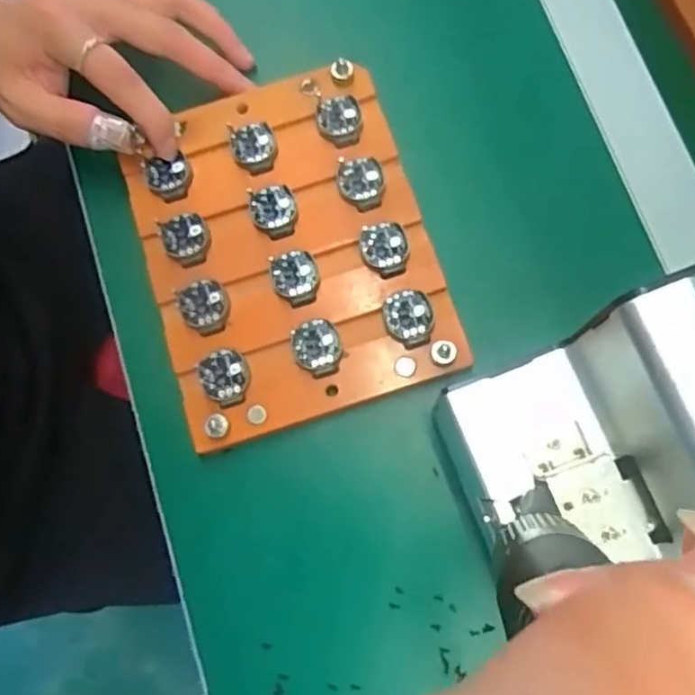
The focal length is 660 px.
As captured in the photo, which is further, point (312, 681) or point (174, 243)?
point (174, 243)

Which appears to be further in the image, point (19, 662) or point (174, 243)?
point (19, 662)

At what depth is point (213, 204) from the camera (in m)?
0.361

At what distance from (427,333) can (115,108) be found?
20.3 centimetres

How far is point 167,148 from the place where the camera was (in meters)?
0.362

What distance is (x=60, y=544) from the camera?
0.466 m

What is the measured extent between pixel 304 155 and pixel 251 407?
14.3 cm

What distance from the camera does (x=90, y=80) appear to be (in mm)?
342

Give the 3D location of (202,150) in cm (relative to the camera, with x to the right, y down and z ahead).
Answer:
(-8.1, -11.0, 36.8)

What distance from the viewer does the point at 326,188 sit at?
0.361m

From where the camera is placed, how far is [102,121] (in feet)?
1.136

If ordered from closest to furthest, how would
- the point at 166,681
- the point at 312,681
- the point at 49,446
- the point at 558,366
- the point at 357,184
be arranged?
the point at 558,366, the point at 312,681, the point at 357,184, the point at 49,446, the point at 166,681

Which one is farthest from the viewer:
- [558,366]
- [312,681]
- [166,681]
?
[166,681]

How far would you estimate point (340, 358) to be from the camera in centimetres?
34.0

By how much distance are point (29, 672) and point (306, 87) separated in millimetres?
1050

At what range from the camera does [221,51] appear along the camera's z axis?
0.382m

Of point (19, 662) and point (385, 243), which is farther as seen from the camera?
point (19, 662)

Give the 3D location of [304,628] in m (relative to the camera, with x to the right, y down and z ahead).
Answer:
(-0.022, 0.141, 0.331)

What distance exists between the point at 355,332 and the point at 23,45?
0.226 m

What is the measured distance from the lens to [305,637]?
32.9 cm

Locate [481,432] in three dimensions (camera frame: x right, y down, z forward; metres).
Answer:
(0.056, 0.035, 0.275)

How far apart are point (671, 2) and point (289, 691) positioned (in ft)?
1.430

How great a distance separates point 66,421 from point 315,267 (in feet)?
0.830
